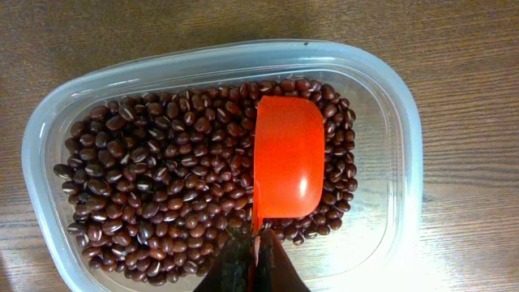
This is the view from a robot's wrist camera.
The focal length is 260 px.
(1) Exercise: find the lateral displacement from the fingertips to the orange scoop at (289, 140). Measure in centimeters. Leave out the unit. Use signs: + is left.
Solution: -1.3
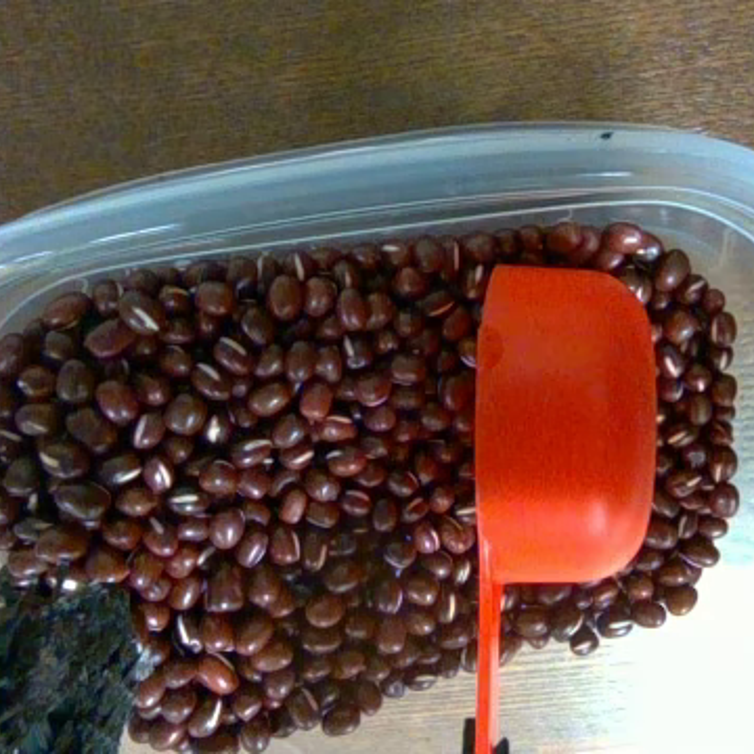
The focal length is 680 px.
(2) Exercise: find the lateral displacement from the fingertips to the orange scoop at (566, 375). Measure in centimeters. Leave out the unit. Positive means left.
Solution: -1.5
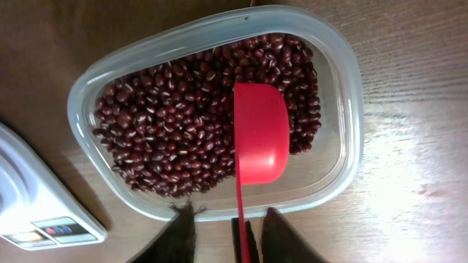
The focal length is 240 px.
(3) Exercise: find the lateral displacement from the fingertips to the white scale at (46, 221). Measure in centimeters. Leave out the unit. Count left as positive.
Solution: +23.0
